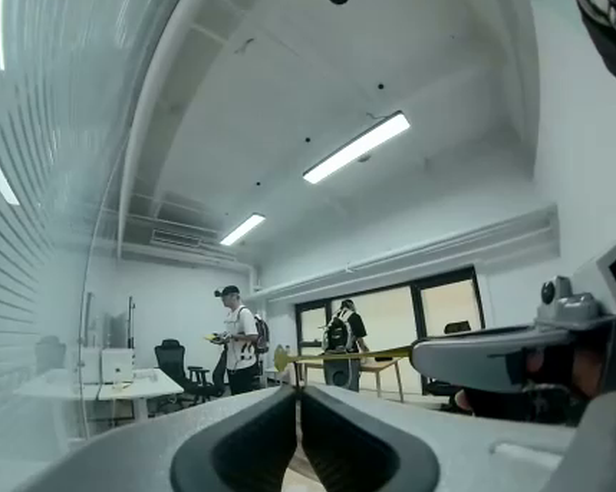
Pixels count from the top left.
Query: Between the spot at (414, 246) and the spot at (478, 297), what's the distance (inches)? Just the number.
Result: 45.5
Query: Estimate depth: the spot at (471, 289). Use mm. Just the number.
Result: 2621
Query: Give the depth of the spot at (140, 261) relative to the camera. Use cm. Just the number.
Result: 363.0
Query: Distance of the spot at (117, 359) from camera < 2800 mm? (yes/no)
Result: yes
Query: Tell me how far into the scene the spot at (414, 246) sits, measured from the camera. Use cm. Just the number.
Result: 267.4
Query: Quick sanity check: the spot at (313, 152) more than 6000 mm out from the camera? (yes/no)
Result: no
